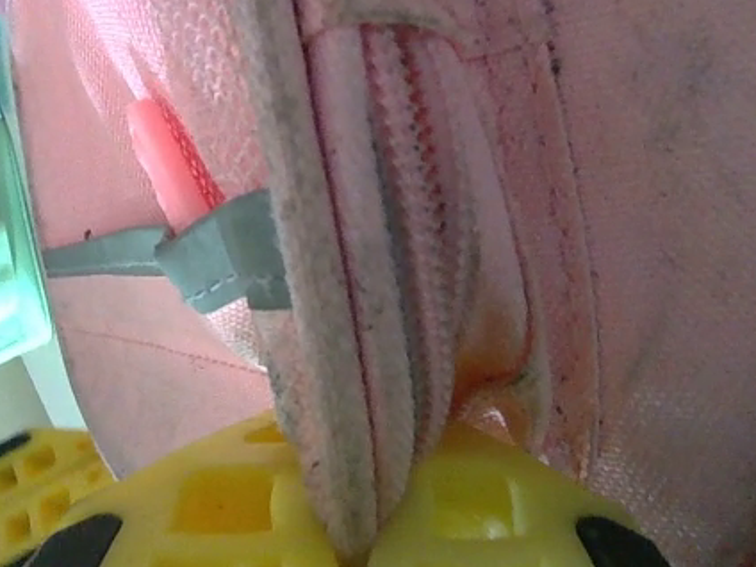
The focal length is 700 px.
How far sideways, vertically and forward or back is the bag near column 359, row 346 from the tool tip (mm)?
Estimate: 1 mm right, 30 mm up and 18 mm back.

